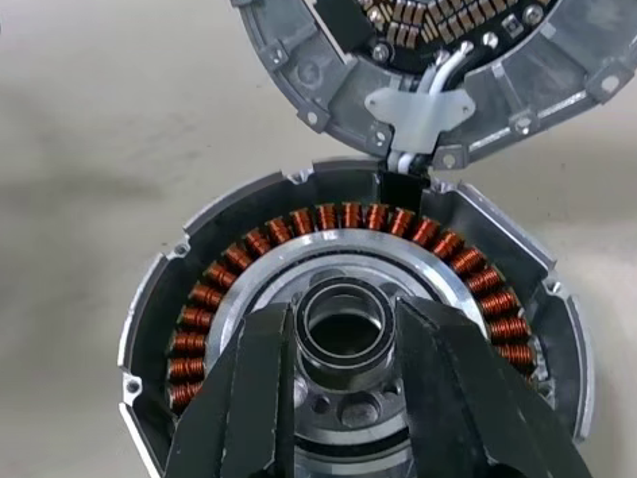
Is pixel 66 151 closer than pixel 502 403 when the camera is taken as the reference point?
No

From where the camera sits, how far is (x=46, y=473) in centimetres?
12.4

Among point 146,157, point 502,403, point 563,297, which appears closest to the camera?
point 502,403

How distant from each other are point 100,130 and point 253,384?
152mm

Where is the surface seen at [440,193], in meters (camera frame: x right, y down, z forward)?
(0.028, -0.010, 0.127)

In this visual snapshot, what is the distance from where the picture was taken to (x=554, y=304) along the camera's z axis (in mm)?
110

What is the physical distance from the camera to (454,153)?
0.12 meters

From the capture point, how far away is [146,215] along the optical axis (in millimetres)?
168

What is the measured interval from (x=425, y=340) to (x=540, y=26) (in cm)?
6.8

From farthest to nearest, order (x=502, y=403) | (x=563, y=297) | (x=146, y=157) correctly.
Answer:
(x=146, y=157) > (x=563, y=297) > (x=502, y=403)

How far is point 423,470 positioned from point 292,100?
0.09 metres

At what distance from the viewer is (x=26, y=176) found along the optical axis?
0.601 feet

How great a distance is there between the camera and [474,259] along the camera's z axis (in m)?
0.12

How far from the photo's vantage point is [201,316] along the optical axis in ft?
0.38

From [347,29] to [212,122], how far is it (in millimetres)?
79

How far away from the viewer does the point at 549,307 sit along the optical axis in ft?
0.36

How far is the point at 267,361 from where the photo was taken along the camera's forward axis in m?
0.08

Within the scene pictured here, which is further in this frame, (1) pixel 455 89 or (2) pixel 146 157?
(2) pixel 146 157

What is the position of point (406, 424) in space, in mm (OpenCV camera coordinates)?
(16, 35, 99)

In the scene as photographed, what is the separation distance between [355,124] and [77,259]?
95mm

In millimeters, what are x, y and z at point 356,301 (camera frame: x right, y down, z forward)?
(8, 13, 108)

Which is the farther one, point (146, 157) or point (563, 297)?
point (146, 157)

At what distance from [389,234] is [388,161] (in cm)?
1.7
